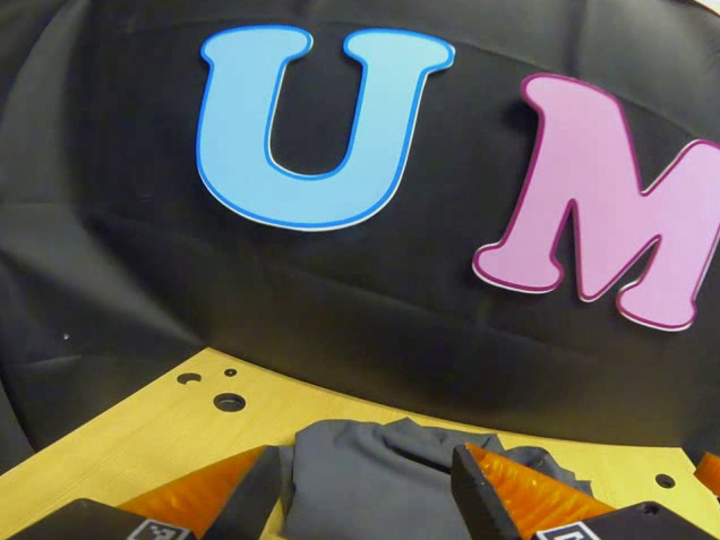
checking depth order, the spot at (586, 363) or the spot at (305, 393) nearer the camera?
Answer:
The spot at (586, 363).
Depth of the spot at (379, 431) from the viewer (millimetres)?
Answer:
493 mm.
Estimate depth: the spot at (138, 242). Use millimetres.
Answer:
547 mm.
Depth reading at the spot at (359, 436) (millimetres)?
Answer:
471 mm.
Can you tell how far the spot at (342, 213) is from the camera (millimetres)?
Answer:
431 mm.
